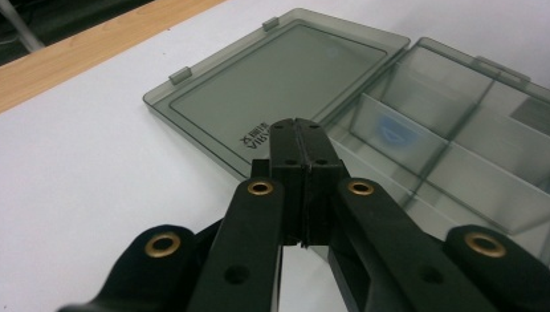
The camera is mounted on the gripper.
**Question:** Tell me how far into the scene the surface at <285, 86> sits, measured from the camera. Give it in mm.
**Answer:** Roughly 263 millimetres.

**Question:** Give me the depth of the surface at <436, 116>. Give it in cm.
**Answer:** I'd estimate 22.2 centimetres.

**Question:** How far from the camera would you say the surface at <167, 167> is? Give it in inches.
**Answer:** Close to 8.3 inches.

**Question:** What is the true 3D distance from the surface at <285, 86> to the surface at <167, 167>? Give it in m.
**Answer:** That's roughly 0.125 metres.

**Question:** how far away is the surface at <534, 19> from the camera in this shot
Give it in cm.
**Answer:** Somewhere near 35.0 centimetres.

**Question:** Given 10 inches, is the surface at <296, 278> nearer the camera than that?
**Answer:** yes

